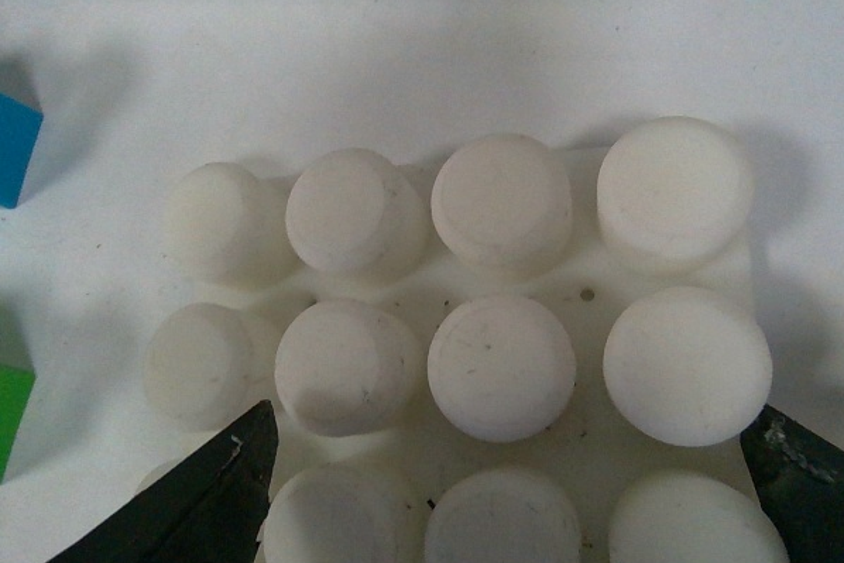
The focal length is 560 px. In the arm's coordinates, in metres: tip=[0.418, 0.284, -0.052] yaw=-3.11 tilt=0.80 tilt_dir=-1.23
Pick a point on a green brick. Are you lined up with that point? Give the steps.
Green brick: pixel (17, 383)
Where the gripper would land if lowered straight down: (496, 420)
Error right in the picture ≈ -0.134 m
Error up in the picture ≈ 0.007 m
Picture right, in the arm's axes = (cos(yaw), sin(yaw)) = (cos(-3.11), sin(-3.11)) = (-1.000, -0.032)
Picture up, in the arm's axes = (-sin(yaw), cos(yaw)) = (0.032, -1.000)
Move = error right · picture right + error up · picture up = -0.134 · (-1.000, -0.032) + 0.007 · (0.032, -1.000) = (0.134, -0.003) m
Goal = tip + move = (0.418, 0.284) + (0.134, -0.003) = (0.552, 0.281) m
Length of the move = √(0.134² + (-0.003)²) = 0.134 m
Lined up (within 0.02 m)? 0.134 ≥ 0.02, so no
